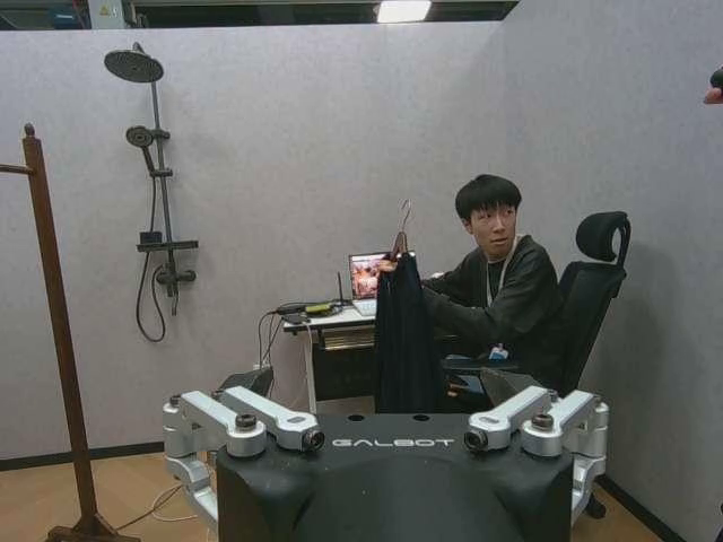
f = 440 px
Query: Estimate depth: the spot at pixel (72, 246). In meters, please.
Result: 2.213 m
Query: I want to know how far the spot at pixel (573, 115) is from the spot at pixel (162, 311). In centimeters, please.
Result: 213.4 cm
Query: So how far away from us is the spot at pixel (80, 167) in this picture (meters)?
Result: 2.181 m
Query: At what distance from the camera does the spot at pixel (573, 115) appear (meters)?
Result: 1.801 m
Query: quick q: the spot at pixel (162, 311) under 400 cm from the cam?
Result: Yes
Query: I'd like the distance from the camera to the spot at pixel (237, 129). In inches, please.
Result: 88.4 in
